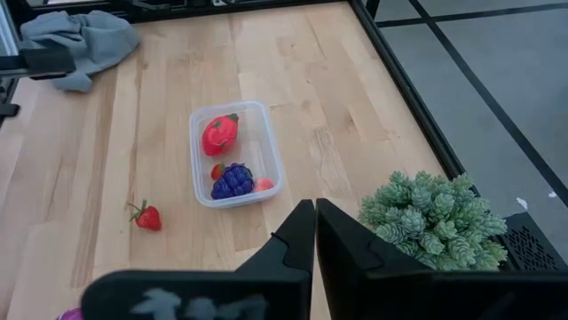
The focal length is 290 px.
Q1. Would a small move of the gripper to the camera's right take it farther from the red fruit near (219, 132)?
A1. yes

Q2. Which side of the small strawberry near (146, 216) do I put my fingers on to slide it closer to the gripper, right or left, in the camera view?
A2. left

